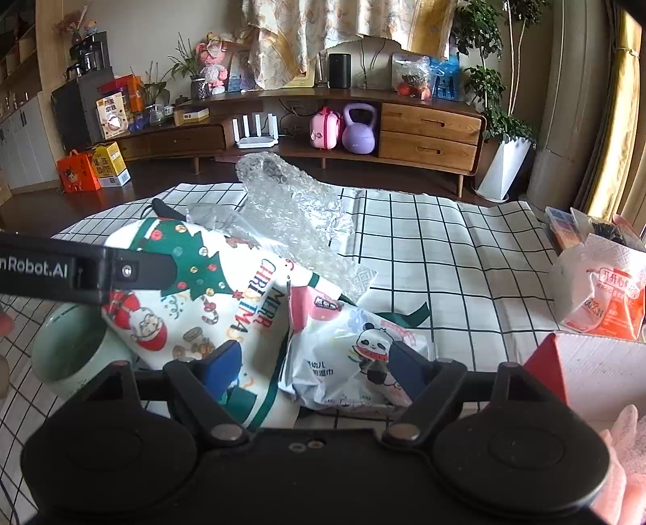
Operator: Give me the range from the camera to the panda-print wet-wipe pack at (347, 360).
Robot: 0.20 metres.
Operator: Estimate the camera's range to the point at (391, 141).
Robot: 1.36 metres.
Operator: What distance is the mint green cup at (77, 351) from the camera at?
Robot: 0.21 metres.
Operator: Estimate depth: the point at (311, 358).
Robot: 0.19 metres.
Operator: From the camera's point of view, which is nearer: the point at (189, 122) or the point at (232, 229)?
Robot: The point at (232, 229).
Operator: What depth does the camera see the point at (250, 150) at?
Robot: 1.60 metres.
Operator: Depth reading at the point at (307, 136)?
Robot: 1.65 metres.
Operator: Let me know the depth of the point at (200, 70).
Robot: 1.47 metres.
